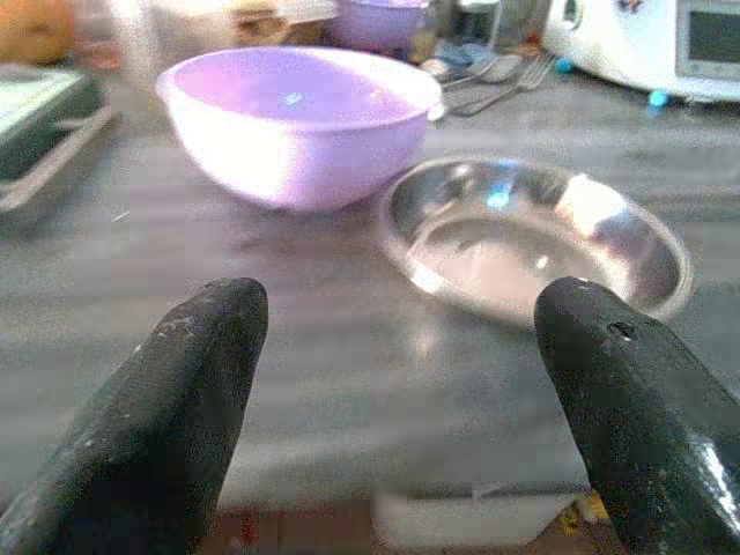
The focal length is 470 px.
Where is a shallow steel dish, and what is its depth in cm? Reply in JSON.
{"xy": [481, 231], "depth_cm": 25.3}
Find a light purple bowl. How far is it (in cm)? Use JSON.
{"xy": [304, 130], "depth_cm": 19.5}
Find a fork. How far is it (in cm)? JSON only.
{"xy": [533, 75], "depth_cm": 53.9}
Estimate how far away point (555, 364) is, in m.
0.092
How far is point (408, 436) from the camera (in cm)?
16.2
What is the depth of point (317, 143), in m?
0.203
